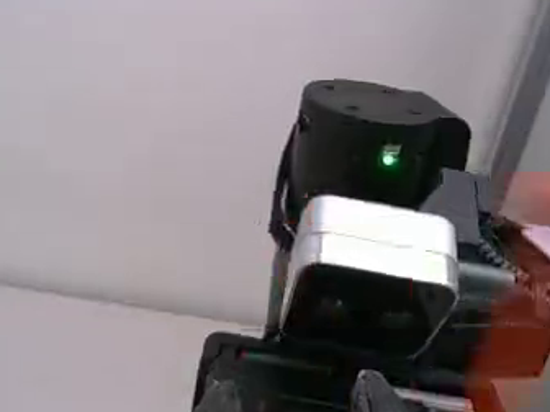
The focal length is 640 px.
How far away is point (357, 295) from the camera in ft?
0.546

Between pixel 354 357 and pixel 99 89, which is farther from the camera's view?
pixel 99 89

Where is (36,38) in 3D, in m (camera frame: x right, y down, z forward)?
(-0.325, -0.229, 0.870)

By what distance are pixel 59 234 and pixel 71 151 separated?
0.143m

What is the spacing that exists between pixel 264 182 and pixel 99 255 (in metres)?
0.290

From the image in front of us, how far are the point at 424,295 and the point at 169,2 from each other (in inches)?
30.34

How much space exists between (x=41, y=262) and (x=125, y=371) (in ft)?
0.797

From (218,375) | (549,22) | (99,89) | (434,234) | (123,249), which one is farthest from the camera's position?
(123,249)

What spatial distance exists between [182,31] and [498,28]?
1.432 ft

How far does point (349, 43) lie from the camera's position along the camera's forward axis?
87.4cm

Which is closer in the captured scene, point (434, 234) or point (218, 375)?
point (434, 234)

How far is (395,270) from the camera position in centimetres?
15.8

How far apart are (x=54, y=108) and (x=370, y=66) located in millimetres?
453

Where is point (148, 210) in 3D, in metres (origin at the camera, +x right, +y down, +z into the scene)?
(-0.193, 0.005, 0.984)

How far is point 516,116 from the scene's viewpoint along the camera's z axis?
35.18 inches

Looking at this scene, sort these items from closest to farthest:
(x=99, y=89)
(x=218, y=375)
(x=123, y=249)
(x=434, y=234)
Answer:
(x=434, y=234) → (x=218, y=375) → (x=99, y=89) → (x=123, y=249)

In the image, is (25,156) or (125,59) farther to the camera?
(25,156)

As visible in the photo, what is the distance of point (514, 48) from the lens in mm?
878

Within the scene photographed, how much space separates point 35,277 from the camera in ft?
3.398

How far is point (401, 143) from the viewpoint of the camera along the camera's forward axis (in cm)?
25.1

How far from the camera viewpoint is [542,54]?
855 millimetres

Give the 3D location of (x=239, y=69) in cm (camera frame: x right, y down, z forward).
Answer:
(-4.9, -19.2, 89.1)

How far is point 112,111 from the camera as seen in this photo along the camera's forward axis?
916 millimetres
